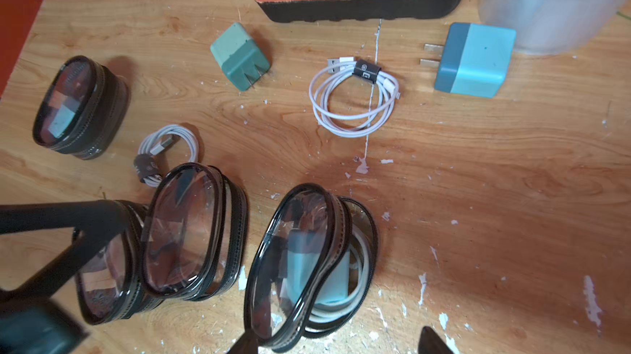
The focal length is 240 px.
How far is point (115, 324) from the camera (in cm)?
24.2
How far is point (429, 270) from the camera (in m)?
0.18
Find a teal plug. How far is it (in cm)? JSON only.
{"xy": [244, 65], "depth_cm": 23.5}
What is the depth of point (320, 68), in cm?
24.0
